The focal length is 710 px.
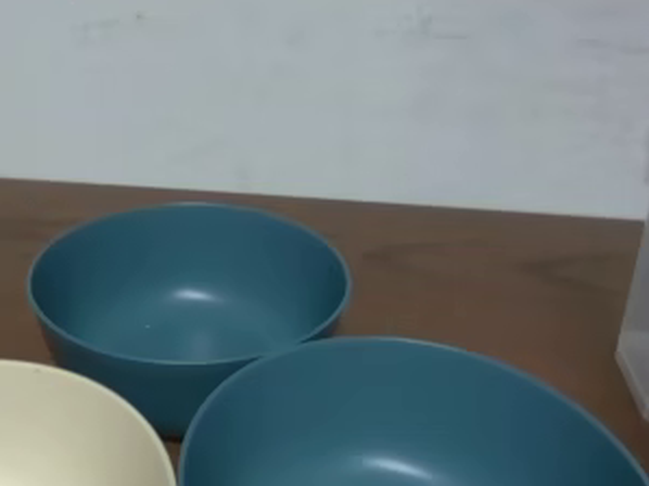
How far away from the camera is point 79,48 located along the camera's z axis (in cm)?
56.4

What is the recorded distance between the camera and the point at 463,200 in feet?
2.084

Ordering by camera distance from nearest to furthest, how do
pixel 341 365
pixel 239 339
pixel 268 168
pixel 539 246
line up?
pixel 341 365 → pixel 239 339 → pixel 539 246 → pixel 268 168

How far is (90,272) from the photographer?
0.404 m

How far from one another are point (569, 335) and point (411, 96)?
0.771ft

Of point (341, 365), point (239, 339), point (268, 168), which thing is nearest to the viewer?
point (341, 365)

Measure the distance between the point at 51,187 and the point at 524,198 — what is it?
1.349ft

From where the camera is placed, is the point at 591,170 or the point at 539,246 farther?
the point at 591,170

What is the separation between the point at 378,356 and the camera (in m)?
0.320

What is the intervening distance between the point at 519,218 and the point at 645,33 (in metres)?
0.164

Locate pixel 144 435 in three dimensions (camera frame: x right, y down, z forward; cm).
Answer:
(-6.8, 7.2, 25.5)

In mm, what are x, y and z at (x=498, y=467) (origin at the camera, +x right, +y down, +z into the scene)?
(74, 98, 312)

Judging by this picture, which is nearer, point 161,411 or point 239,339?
point 161,411

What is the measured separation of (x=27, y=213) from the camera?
0.552m

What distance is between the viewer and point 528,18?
571 mm

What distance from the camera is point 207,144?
605 mm

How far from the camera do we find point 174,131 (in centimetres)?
59.8

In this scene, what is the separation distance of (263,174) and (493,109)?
0.195 metres

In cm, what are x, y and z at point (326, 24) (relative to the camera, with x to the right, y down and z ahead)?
(-0.1, -16.9, 56.6)

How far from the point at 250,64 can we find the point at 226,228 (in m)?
0.191

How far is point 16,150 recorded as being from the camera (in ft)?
1.972

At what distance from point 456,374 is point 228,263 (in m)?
0.180

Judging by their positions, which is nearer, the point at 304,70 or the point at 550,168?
the point at 304,70
